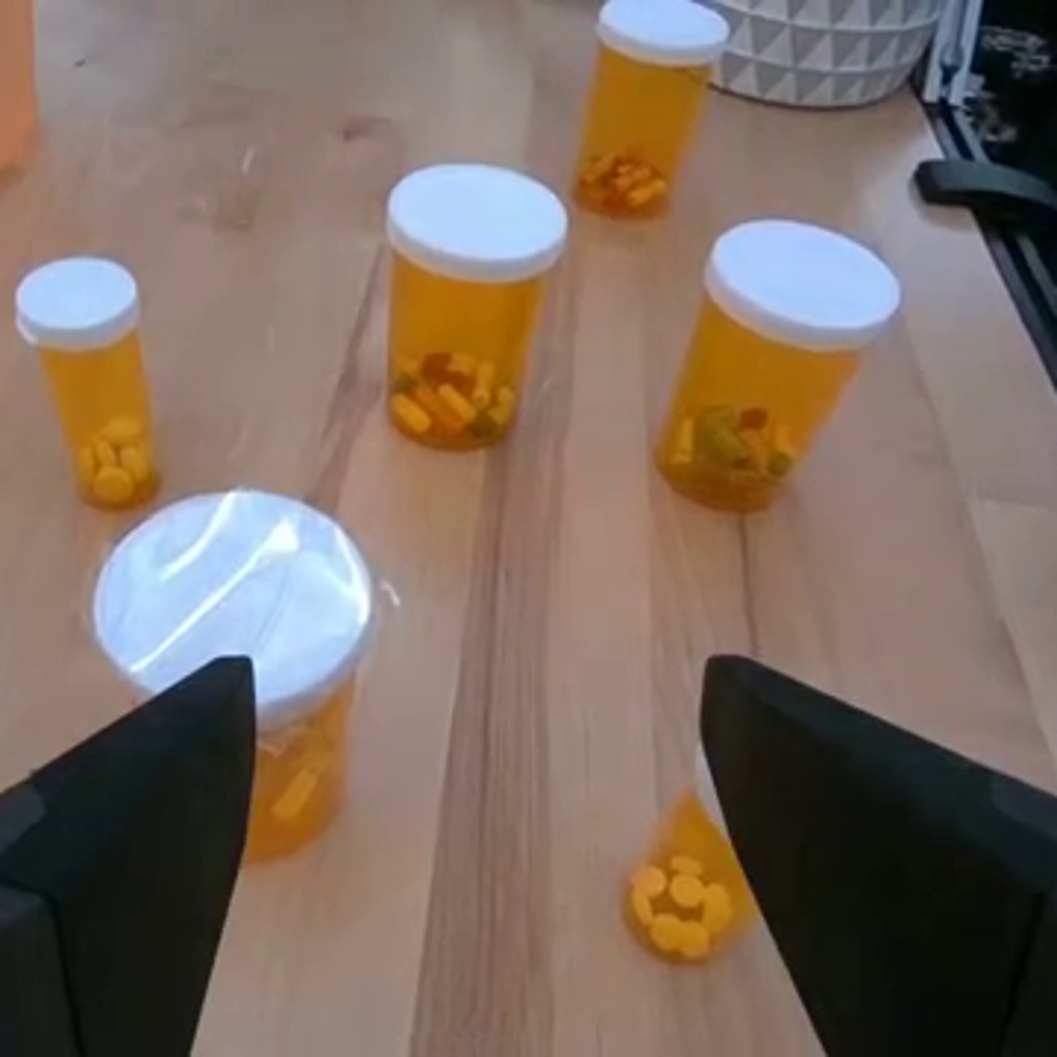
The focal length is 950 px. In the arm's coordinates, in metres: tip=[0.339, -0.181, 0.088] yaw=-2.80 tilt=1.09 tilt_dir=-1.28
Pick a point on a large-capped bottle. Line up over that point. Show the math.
Large-capped bottle: pixel (233, 600)
Spot straight below the gripper: (399, 969)
Error right in the picture ≈ -0.034 m
Error up in the picture ≈ 0.035 m
Picture right, in the arm's axes = (cos(yaw), sin(yaw)) = (cos(-2.80), sin(-2.80)) = (-0.942, -0.335)
Picture up, in the arm's axes = (-sin(yaw), cos(yaw)) = (0.335, -0.942)
Move = error right × picture right + error up × picture up = -0.034 × (-0.942, -0.335) + 0.035 × (0.335, -0.942) = (0.044, -0.022) m
Target = tip + move = (0.339, -0.181) + (0.044, -0.022) = (0.383, -0.203) m
Length of the move = √(0.044² + (-0.022)²) = 0.049 m
Lined up before the move (within 0.02 m)? 0.049 ≥ 0.02, so no
